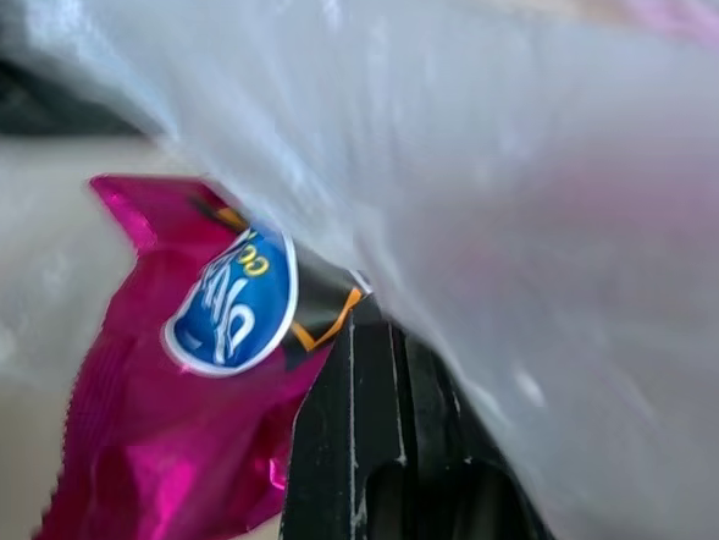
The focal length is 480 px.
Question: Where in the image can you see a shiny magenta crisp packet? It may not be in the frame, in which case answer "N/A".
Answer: (195, 394)

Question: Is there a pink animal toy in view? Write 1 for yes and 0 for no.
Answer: 0

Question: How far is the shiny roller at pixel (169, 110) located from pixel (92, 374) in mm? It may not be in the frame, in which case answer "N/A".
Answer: N/A

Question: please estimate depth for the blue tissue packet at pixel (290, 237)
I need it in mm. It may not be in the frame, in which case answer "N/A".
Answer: N/A

